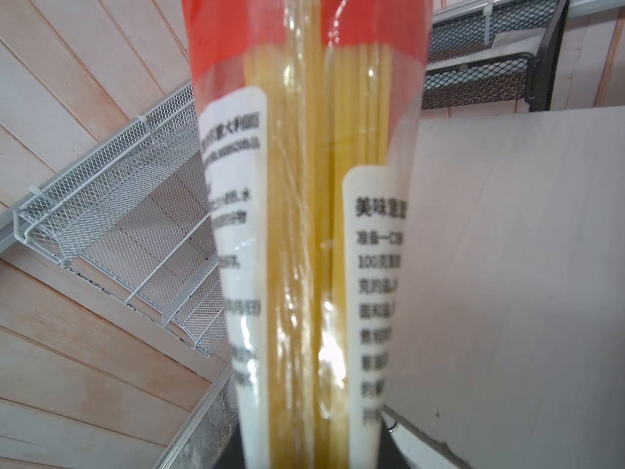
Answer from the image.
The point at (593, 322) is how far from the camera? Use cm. 9.9 centimetres
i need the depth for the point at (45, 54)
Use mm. 322 millimetres
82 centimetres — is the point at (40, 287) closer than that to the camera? yes
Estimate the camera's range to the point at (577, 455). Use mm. 81 millimetres
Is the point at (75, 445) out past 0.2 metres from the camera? yes
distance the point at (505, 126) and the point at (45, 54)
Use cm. 52.0 centimetres
